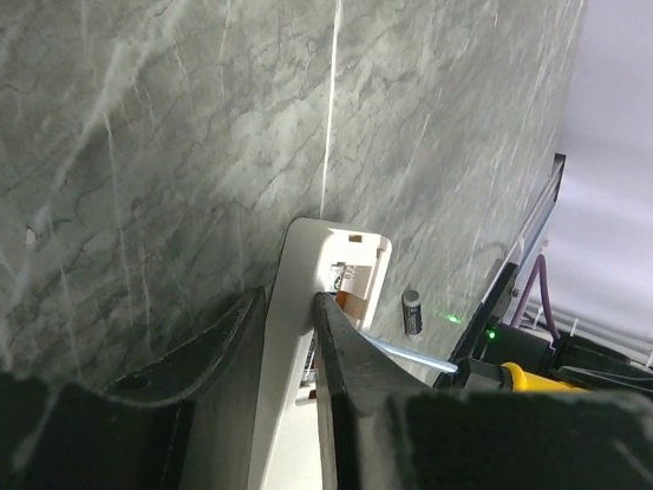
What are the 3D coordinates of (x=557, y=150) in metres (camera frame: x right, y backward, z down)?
(0.300, -0.609, -0.123)

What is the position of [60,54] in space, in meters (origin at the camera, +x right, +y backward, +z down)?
(-0.048, -0.081, -0.034)

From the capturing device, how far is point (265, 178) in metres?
0.137

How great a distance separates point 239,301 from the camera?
0.139 metres

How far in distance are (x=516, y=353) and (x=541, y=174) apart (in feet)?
0.694

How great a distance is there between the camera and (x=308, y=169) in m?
0.155

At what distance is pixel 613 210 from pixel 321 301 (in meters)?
0.614

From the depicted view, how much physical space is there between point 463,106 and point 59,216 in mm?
222

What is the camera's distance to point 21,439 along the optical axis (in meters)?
0.038

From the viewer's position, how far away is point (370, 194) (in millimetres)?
197

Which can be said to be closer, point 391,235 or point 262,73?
point 262,73

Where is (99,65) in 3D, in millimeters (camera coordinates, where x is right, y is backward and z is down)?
(-44, -87, -35)

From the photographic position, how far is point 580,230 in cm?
66.8

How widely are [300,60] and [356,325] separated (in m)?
0.078

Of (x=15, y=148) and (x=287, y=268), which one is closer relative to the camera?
(x=15, y=148)

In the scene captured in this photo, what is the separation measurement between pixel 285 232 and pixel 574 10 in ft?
1.299

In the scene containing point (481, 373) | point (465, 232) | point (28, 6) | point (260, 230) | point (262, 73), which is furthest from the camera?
point (465, 232)

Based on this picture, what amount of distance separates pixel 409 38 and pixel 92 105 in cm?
13.5

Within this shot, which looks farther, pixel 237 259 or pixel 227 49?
pixel 237 259

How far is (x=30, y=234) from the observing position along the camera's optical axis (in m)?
0.086

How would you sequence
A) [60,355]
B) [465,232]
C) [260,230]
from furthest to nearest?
[465,232], [260,230], [60,355]

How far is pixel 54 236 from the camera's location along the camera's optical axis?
9.0 centimetres

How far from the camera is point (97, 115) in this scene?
0.090 meters
